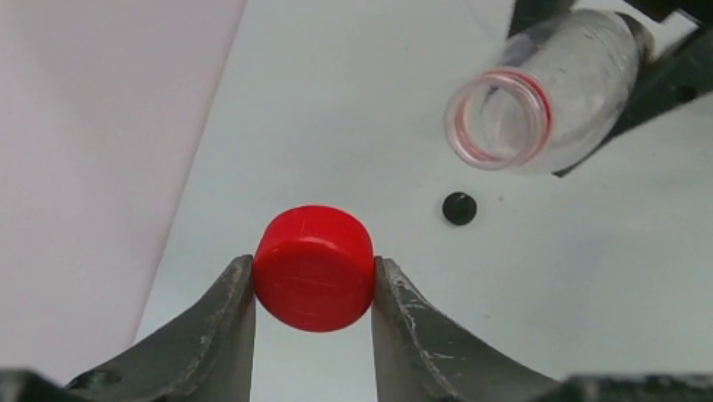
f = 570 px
So which one is bigger in real life, the bottle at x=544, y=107 or the small round red plastic cap at x=313, y=260?
the bottle
For a robot that picked up the small round red plastic cap at x=313, y=260, which way would it carry it to reach the bottle, left or right in the frame?
right
On the screen, which way vertically is the bottle from the small round red plastic cap at x=313, y=260? Up or down?
up
